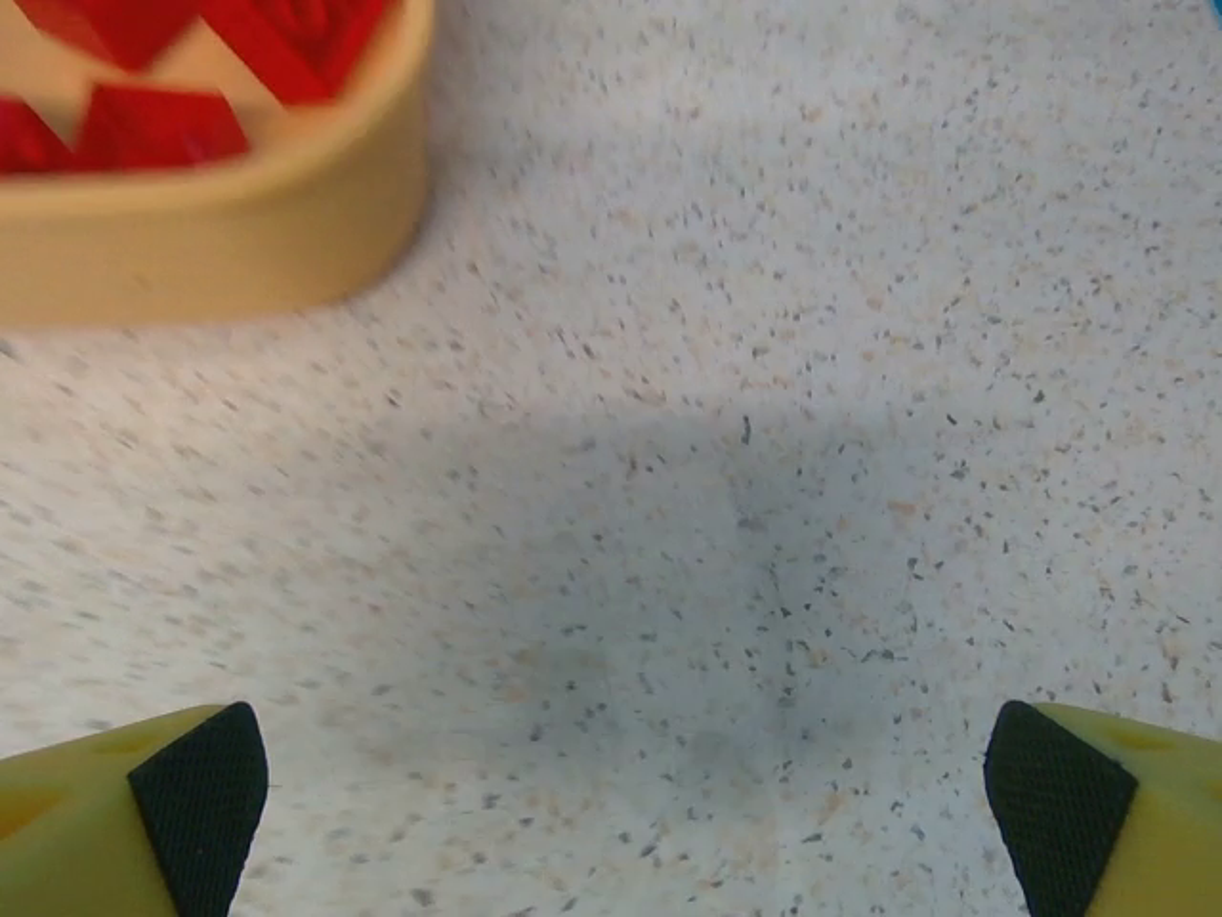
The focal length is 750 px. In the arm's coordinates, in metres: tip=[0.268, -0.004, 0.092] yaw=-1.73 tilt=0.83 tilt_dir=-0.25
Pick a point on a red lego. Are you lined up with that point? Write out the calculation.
Red lego: at (125, 33)
Going straight down, the gripper lands at: (589, 748)
Gap right in the image ~ -0.128 m
Gap up in the image ~ 0.181 m
Image right, in the arm's axes = (cos(yaw), sin(yaw)) = (cos(-1.73), sin(-1.73)) = (-0.159, -0.987)
Image up, in the arm's axes = (-sin(yaw), cos(yaw)) = (0.987, -0.159)
Move = gap right * image right + gap up * image up = -0.128 * (-0.159, -0.987) + 0.181 * (0.987, -0.159) = (0.199, 0.098) m
New position = tip + move = (0.268, -0.004) + (0.199, 0.098) = (0.467, 0.094) m
Distance to move = sqrt(0.199**2 + 0.098**2) = 0.222 m
Lined up (within 0.02 m)? 0.222 >= 0.02, so no
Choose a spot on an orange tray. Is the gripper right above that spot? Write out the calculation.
Orange tray: at (287, 228)
Going straight down, the gripper lands at: (589, 748)
Gap right in the image ~ -0.066 m
Gap up in the image ~ 0.101 m
Image right, in the arm's axes = (cos(yaw), sin(yaw)) = (cos(-1.73), sin(-1.73)) = (-0.159, -0.987)
Image up, in the arm's axes = (-sin(yaw), cos(yaw)) = (0.987, -0.159)
Move = gap right * image right + gap up * image up = -0.066 * (-0.159, -0.987) + 0.101 * (0.987, -0.159) = (0.110, 0.049) m
New position = tip + move = (0.268, -0.004) + (0.110, 0.049) = (0.378, 0.045) m
Distance to move = sqrt(0.110**2 + 0.049**2) = 0.120 m
Lined up (within 0.02 m)? 0.120 >= 0.02, so no
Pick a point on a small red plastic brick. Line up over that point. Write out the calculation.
Small red plastic brick: at (138, 125)
Going straight down, the gripper lands at: (589, 748)
Gap right in the image ~ -0.112 m
Gap up in the image ~ 0.141 m
Image right, in the arm's axes = (cos(yaw), sin(yaw)) = (cos(-1.73), sin(-1.73)) = (-0.159, -0.987)
Image up, in the arm's axes = (-sin(yaw), cos(yaw)) = (0.987, -0.159)
Move = gap right * image right + gap up * image up = -0.112 * (-0.159, -0.987) + 0.141 * (0.987, -0.159) = (0.157, 0.088) m
New position = tip + move = (0.268, -0.004) + (0.157, 0.088) = (0.425, 0.084) m
Distance to move = sqrt(0.157**2 + 0.088**2) = 0.180 m
Lined up to begin with (within 0.02 m)? 0.180 >= 0.02, so no
